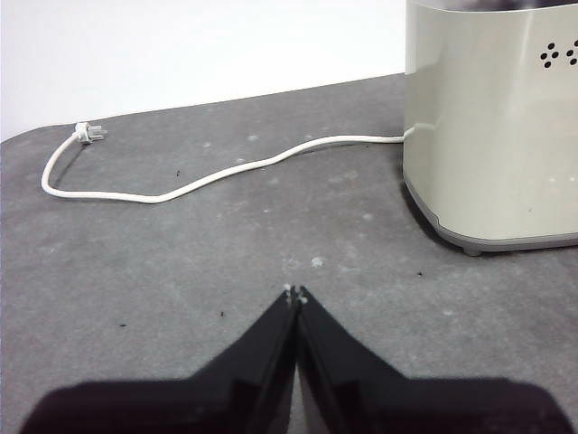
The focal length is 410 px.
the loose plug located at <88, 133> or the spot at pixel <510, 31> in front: The spot at pixel <510, 31>.
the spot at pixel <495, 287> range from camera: 28.5 cm.
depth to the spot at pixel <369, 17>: 70.4 cm.
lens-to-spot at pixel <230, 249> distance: 36.7 cm.
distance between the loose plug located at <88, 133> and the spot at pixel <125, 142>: 7.1 cm.
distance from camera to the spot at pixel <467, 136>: 25.8 cm.
